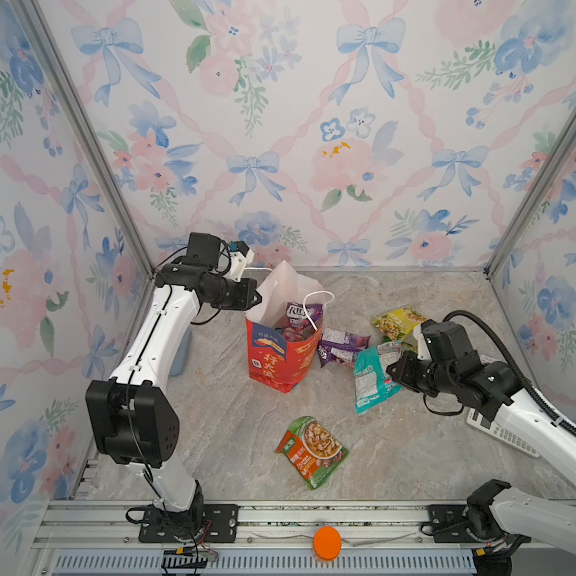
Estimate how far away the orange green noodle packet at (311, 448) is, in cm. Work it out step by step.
Endpoints: (294, 466), (328, 431)
Physical size ≈ 11.6 cm
Size in the image = √((328 − 294)² + (466 − 431)²) = 49 px
Focal length ≈ 360 px
Depth = focal length × physical size / size in the image = 360 × 11.6 / 49 = 85.2 cm
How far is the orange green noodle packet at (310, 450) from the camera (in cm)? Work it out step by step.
Endpoints: (288, 427), (333, 472)
Physical size ≈ 14.6 cm
Size in the image = √((333 − 288)² + (472 − 427)²) = 64 px
Depth = focal length × physical size / size in the image = 360 × 14.6 / 64 = 82.1 cm
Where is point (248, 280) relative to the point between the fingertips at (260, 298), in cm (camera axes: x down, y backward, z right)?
-3.6, 10.5, -1.3
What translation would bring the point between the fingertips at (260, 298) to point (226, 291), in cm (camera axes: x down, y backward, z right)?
-1.2, 13.0, -5.3
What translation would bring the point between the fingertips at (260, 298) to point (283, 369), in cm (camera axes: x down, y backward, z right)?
17.2, -3.4, 5.4
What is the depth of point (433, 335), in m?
0.606
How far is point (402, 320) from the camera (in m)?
1.053
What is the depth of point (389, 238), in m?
1.181
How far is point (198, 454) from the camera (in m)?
0.849
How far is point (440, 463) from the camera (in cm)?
84.0
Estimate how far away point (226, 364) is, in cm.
100.4
